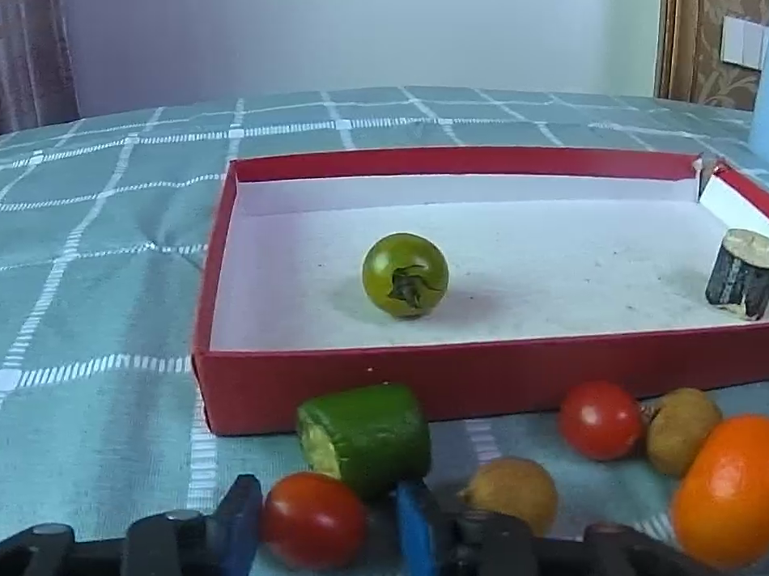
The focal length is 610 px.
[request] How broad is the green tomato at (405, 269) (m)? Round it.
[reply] 0.03m.
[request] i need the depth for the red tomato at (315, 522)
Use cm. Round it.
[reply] 14cm.
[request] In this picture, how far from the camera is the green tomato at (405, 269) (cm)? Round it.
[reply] 23cm.
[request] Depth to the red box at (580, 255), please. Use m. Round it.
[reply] 0.29m.
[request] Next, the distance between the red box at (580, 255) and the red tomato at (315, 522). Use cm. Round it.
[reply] 22cm.
